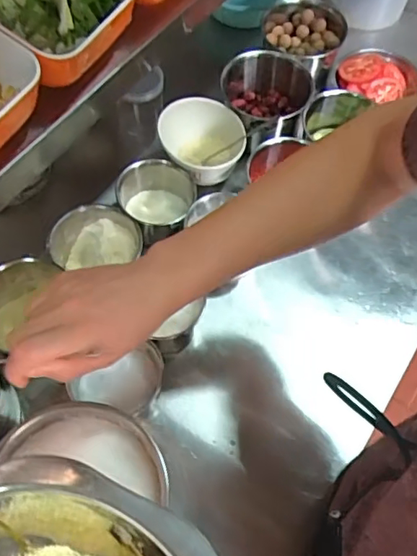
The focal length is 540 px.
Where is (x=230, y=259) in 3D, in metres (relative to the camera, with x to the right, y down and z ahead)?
(0.020, -0.016, 0.478)

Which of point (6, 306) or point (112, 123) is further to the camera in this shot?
point (112, 123)

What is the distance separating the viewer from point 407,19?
1.109 m

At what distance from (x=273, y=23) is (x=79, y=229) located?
55.0cm

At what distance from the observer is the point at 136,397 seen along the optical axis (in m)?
0.715

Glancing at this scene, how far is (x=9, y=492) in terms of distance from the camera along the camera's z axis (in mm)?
428

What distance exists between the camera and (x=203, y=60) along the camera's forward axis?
1111 mm

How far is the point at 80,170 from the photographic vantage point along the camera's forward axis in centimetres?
93.3

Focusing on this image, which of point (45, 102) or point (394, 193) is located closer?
point (394, 193)

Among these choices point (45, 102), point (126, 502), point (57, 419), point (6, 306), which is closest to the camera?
point (126, 502)

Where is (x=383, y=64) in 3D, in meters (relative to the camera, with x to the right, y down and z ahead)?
(0.315, -0.384, 0.959)

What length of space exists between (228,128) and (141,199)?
18.6cm

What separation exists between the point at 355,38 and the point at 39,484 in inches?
40.11

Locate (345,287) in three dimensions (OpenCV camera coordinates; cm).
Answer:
(21.4, 1.5, 83.6)

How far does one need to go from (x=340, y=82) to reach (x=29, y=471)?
0.821m

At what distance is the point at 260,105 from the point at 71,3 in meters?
0.482

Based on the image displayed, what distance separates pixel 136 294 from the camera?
452 mm

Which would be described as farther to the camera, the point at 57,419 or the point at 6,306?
the point at 6,306

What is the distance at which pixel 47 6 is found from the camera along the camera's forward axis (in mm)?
566

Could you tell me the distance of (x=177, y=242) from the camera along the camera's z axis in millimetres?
477

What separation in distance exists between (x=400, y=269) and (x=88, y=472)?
59.6cm

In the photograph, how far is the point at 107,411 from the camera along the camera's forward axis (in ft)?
2.046

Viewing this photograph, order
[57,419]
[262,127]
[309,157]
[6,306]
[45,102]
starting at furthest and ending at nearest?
[262,127] > [6,306] > [57,419] > [45,102] > [309,157]
